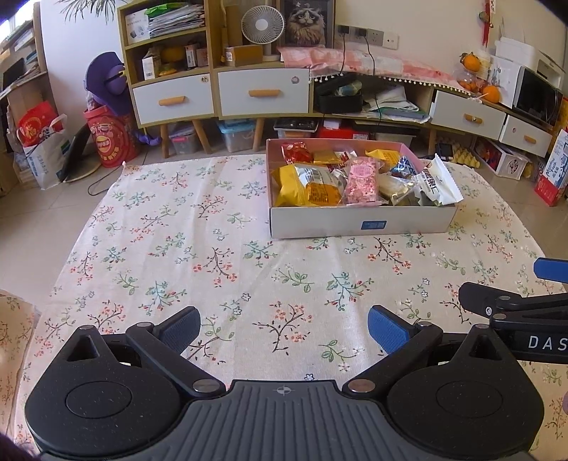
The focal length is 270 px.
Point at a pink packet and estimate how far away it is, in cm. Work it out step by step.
Position in the image: (362, 176)
Endpoints: (347, 179), (377, 181)
Size in the image = √((377 − 347)² + (181 − 179)²) = 30 px
Actual size ≈ 3.6 cm
Distance from the camera = focal length × actual size ÷ size in the image = 270 × 3.6 ÷ 30 = 32.4 cm
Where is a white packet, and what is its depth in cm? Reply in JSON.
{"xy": [438, 183], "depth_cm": 29.1}
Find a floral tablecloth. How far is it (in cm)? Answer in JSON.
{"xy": [178, 241], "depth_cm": 32.9}
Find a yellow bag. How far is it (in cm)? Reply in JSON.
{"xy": [305, 183], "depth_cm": 30.7}
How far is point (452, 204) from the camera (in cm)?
30.5
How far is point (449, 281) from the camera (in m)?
0.274
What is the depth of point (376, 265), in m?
0.293
